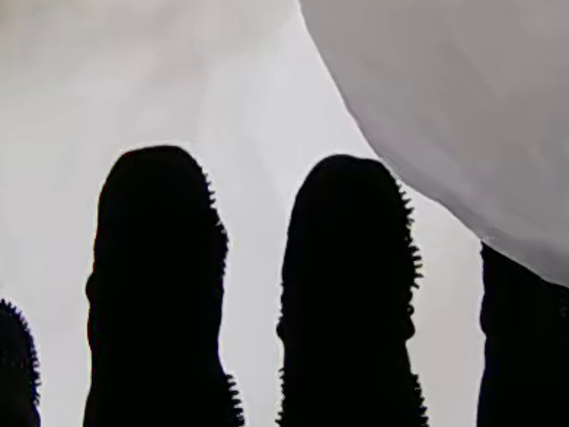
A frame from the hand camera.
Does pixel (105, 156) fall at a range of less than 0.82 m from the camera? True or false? true
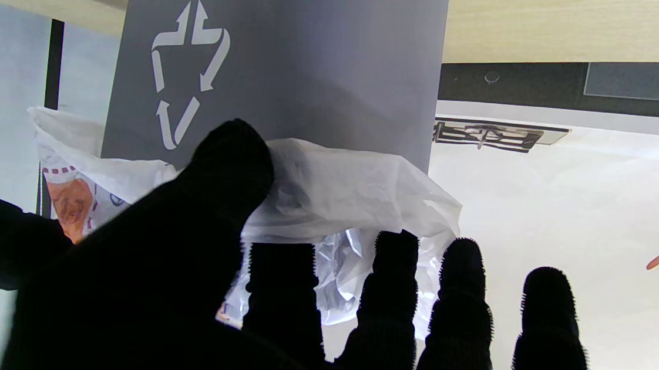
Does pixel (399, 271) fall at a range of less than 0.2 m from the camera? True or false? true
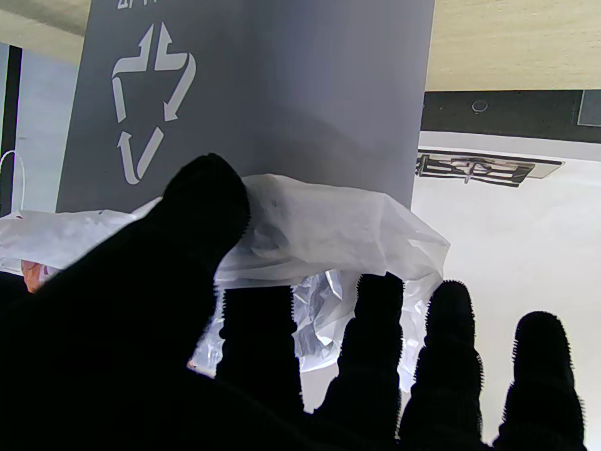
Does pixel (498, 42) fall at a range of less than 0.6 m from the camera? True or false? true
